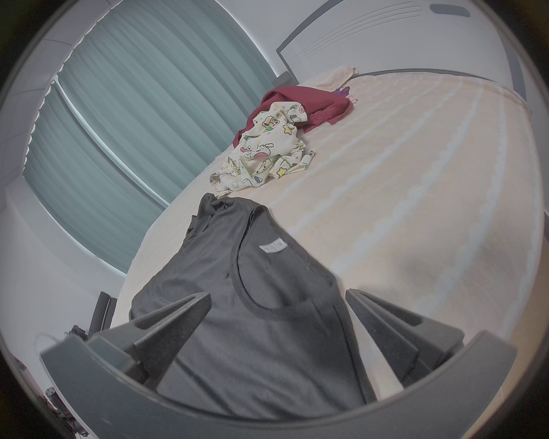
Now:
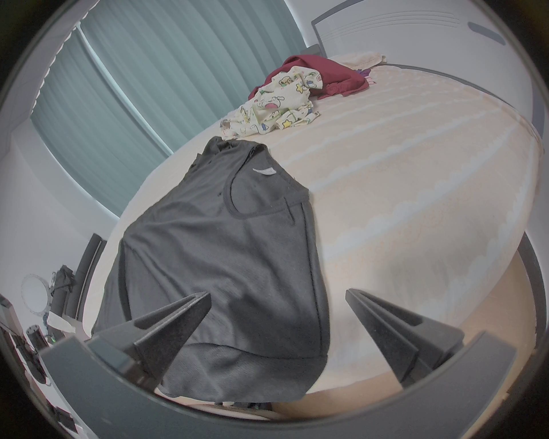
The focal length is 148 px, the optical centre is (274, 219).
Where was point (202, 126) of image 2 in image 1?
[193, 173]
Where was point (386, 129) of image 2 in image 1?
[397, 163]
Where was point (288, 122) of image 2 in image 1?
[283, 170]
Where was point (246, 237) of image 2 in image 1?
[275, 346]
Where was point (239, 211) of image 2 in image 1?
[255, 301]
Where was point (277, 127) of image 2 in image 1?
[271, 177]
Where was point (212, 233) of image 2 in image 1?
[232, 332]
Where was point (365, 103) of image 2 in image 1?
[359, 130]
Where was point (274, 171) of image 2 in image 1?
[285, 244]
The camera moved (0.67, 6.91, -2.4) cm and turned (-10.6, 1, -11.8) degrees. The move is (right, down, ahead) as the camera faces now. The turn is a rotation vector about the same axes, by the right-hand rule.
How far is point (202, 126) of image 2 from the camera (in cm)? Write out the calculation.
In image 1: (193, 173)
Lens distortion: too large to triangulate
Depth ~ 129.4 cm
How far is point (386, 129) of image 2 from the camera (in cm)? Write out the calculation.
In image 1: (397, 163)
Lens distortion: too large to triangulate
Depth ~ 16.9 cm
